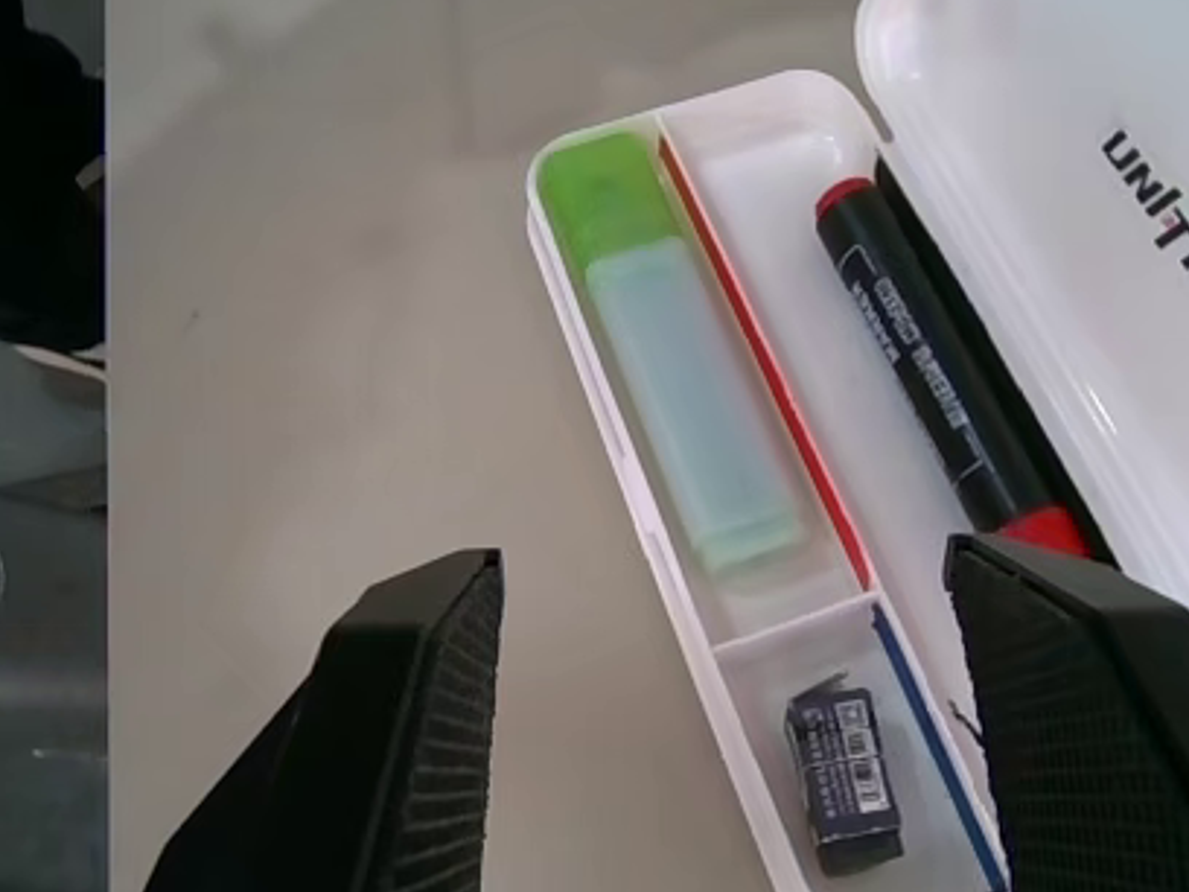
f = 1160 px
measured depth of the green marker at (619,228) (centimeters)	28.6
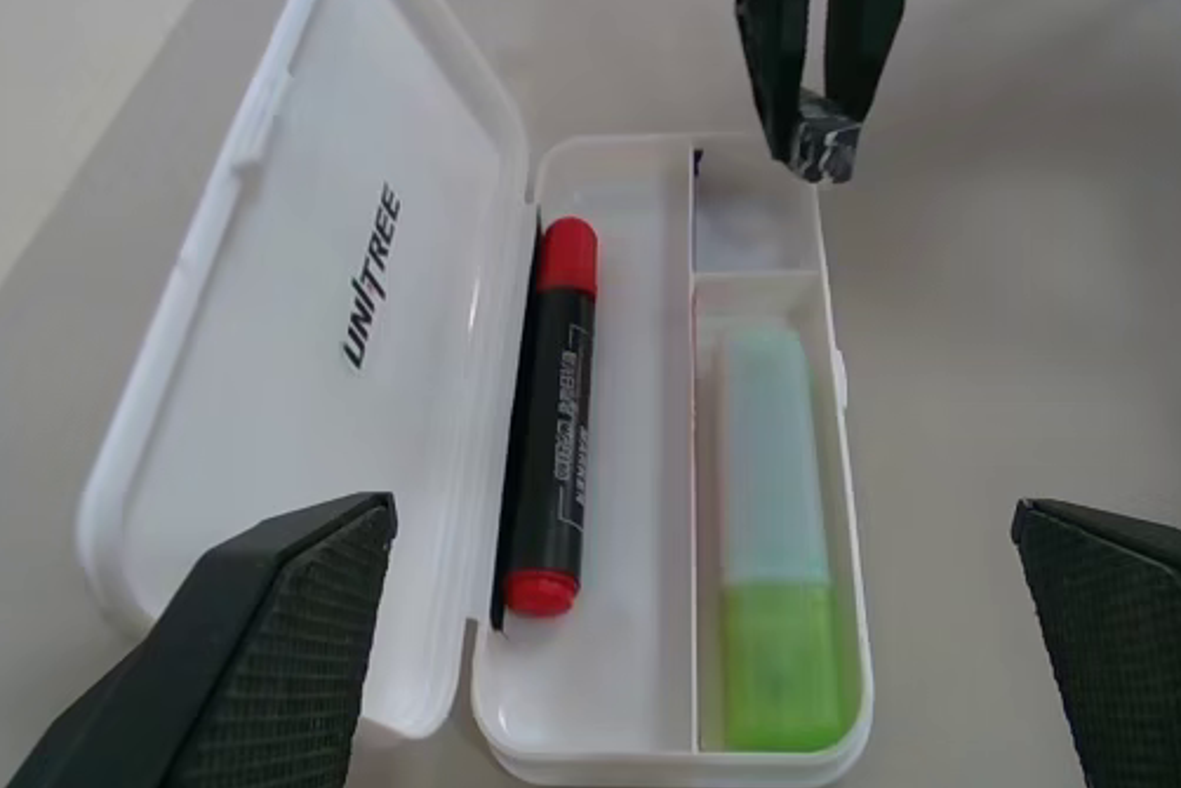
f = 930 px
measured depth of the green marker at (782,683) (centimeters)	20.9
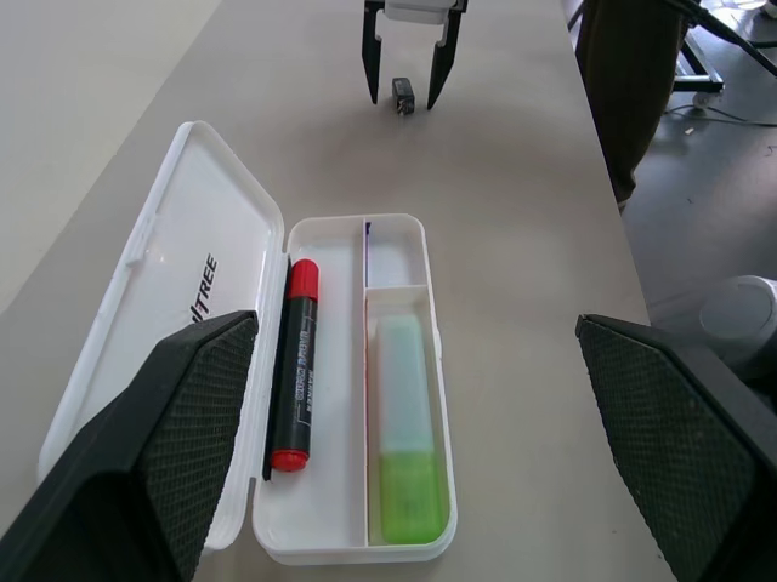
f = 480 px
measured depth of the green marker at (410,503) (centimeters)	21.3
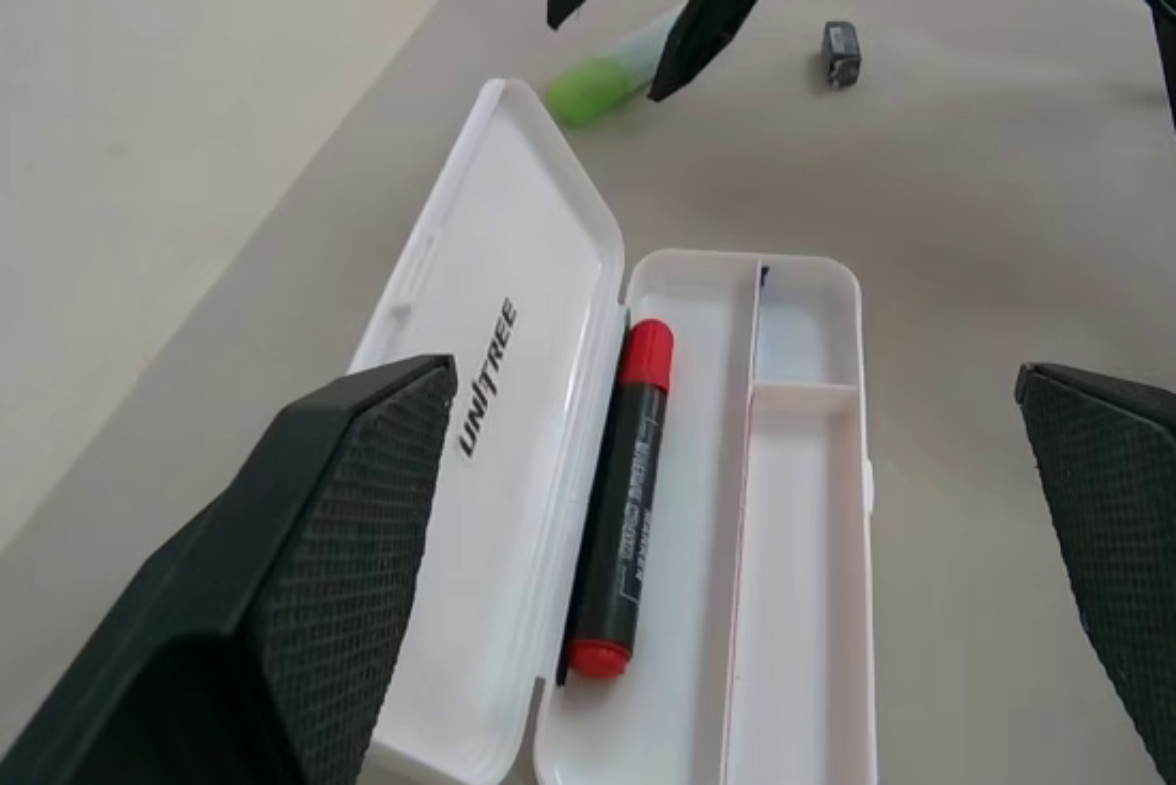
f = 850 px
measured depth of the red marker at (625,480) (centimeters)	25.6
